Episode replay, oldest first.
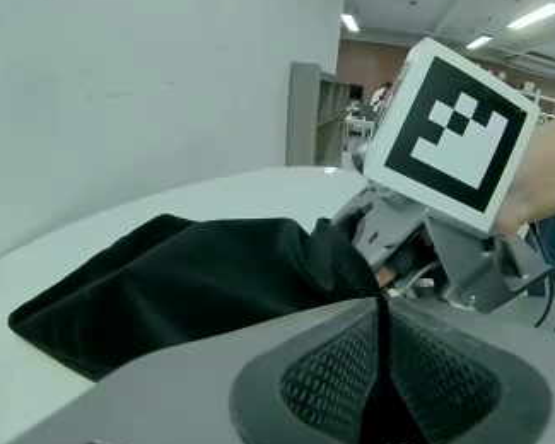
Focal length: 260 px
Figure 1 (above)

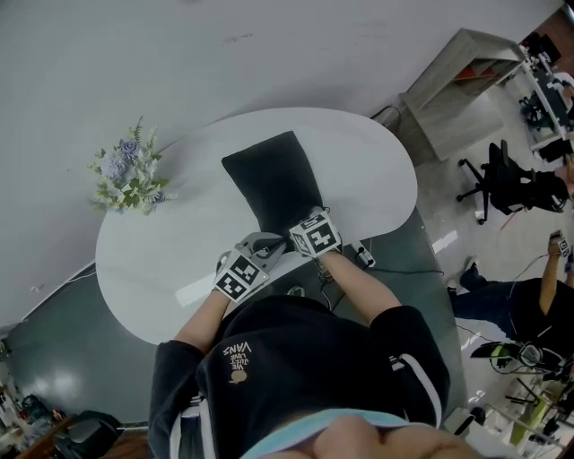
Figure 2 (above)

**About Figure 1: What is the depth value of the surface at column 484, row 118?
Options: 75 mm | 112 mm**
75 mm

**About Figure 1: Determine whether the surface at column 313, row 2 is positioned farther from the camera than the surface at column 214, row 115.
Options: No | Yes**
Yes

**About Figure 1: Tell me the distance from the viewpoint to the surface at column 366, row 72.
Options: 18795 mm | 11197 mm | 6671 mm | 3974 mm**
3974 mm

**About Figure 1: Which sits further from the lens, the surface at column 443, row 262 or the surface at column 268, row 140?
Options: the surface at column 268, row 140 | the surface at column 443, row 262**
the surface at column 268, row 140

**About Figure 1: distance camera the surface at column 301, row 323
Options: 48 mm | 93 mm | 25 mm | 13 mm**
93 mm

